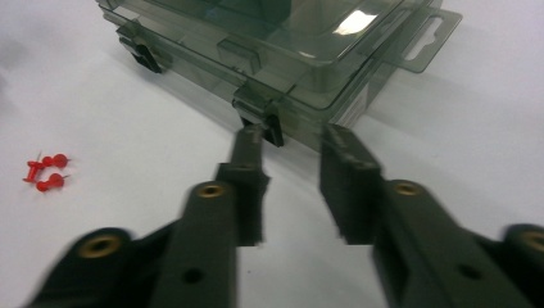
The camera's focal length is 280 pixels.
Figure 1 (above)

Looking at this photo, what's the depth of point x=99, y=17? It's roughly 27.8 centimetres from the lens.
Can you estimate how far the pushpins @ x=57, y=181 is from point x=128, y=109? Around 6.4 centimetres, point to point.
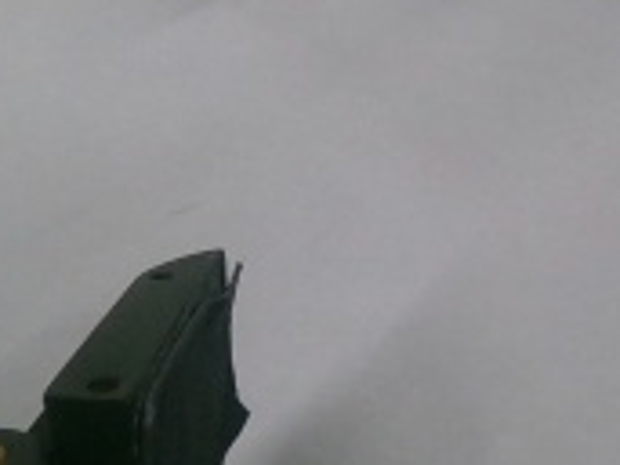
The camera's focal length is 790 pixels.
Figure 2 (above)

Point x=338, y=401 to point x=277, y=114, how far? Roughly 7.0 centimetres in a straight line.
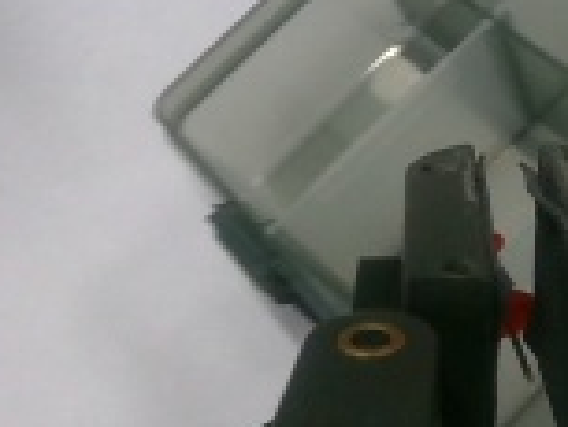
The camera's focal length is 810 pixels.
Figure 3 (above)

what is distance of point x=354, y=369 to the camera Roughly 6.9 centimetres from the viewpoint.
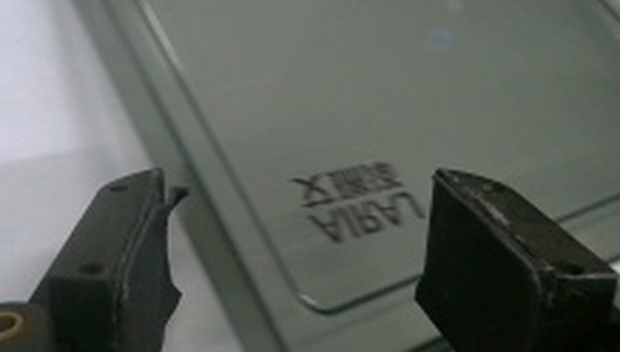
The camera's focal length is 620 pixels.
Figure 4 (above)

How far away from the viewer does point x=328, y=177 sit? Maybe 14.0 centimetres.
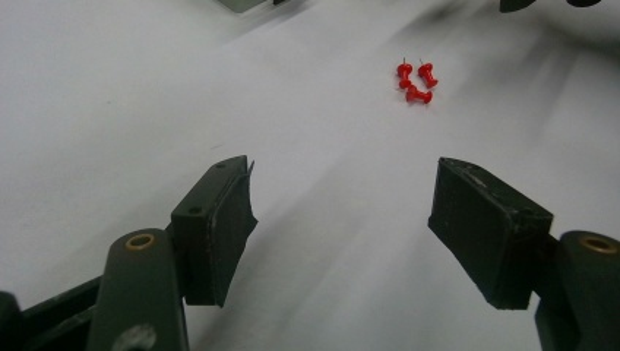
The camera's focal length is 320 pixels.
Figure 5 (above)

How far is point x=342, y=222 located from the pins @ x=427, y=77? 11.3 centimetres or so.
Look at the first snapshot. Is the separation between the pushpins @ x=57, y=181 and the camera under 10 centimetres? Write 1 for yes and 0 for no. 0
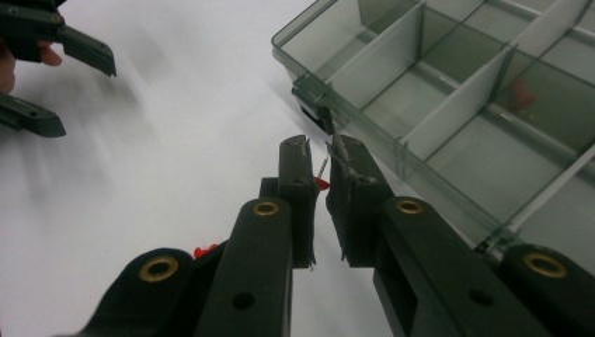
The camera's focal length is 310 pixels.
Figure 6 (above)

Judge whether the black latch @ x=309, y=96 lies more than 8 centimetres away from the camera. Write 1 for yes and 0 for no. 1
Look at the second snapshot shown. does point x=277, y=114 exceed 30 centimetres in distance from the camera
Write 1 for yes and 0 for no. 0
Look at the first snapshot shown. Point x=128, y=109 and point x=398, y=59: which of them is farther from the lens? Point x=128, y=109 is further.
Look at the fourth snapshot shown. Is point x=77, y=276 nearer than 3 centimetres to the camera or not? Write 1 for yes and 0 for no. 0
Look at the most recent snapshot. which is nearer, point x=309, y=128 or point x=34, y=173 Point x=309, y=128, by the look of it.
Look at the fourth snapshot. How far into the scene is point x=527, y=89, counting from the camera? Its depth is about 20.0 centimetres.
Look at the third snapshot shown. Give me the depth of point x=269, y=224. Maybe 16.4 centimetres.
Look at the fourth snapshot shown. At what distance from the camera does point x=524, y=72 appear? Close to 20.4 centimetres.
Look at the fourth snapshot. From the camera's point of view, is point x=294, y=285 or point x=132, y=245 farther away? The more distant is point x=294, y=285.
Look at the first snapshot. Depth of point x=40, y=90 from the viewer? Somewhere near 23.6 centimetres.
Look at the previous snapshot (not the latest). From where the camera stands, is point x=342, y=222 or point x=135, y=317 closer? Point x=135, y=317 is nearer.
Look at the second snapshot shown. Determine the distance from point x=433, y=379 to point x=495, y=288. Approximately 2.6 centimetres.
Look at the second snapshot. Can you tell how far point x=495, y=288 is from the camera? About 15.7 centimetres from the camera.
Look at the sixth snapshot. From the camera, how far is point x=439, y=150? Roughly 15.9 centimetres.
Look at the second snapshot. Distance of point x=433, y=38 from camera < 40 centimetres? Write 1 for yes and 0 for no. 1
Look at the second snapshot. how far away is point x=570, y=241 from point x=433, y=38 I get 6.6 centimetres.
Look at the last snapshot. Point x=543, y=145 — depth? Depth: 14.5 centimetres.
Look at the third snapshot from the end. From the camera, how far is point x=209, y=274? Around 11.4 centimetres.
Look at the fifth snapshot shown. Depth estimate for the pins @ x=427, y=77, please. I'd estimate 19.3 centimetres.
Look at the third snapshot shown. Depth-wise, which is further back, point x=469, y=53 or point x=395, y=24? Point x=395, y=24 is the farther one.
